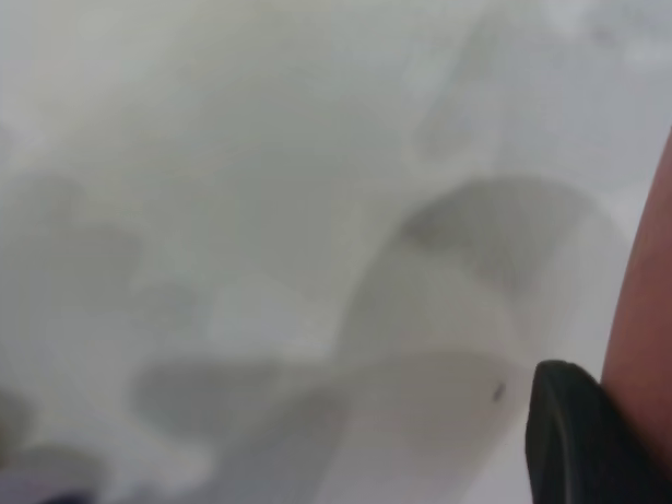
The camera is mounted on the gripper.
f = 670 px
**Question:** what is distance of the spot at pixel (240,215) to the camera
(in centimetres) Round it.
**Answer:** 30

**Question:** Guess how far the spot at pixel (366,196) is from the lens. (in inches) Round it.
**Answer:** 12

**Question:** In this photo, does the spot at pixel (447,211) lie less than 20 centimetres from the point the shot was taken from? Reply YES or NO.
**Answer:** NO

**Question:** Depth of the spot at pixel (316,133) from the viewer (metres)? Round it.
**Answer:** 0.32

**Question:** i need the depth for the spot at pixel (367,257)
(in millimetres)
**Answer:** 307

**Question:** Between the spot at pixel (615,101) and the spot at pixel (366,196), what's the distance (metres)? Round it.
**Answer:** 0.15

